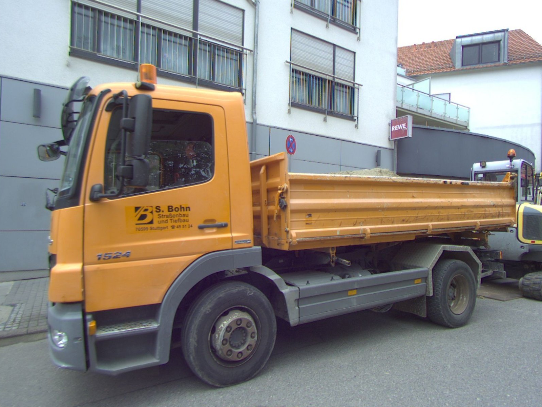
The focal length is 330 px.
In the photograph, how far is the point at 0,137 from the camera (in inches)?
234

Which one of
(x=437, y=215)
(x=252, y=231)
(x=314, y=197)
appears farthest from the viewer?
(x=437, y=215)

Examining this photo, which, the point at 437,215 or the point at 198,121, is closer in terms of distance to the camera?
the point at 198,121

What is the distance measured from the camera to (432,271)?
14.4 feet

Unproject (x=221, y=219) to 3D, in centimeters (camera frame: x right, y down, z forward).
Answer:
(-43, 14, 287)

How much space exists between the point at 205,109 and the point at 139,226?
1.09 m

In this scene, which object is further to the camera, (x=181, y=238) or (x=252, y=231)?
(x=252, y=231)

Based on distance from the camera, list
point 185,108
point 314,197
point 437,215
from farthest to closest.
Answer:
point 437,215 > point 314,197 > point 185,108

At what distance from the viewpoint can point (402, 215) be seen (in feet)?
13.0

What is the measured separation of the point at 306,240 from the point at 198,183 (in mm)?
1220

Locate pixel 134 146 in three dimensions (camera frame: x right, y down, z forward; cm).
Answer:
(-92, -37, 224)

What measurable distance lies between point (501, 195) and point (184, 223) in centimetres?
493

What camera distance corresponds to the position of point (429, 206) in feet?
13.7

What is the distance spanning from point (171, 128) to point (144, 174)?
2.31 meters

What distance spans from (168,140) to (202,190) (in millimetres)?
2192

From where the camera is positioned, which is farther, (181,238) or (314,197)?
(314,197)

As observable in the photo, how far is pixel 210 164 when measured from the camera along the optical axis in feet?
9.32

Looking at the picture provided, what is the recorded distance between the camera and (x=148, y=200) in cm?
257

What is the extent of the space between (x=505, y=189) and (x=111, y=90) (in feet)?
18.3

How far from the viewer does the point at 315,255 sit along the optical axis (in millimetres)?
3555

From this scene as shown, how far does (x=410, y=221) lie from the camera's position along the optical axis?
4016mm

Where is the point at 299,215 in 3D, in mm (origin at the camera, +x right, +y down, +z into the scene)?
(276, 116, 3239)

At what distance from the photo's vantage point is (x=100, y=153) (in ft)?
8.02
